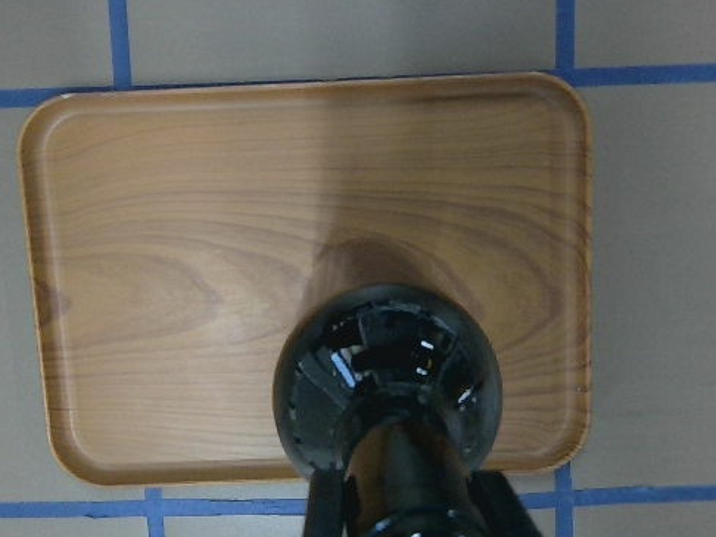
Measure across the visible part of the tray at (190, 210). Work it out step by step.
Actual size ≈ 31.5 cm
Edge pixels: (34, 292), (589, 270)
Size in pixels = √((589 - 34)² + (292 - 270)²) = 555 px
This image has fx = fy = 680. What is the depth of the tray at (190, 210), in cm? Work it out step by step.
Depth = focal length × actual size / size in pixels = 680 × 31.5 / 555 = 38.6 cm
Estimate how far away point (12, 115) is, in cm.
38.1
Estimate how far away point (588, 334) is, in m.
0.390
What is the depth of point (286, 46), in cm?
37.3
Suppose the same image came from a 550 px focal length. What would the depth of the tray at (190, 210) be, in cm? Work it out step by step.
Depth = focal length × actual size / size in pixels = 550 × 31.5 / 555 = 31.2 cm
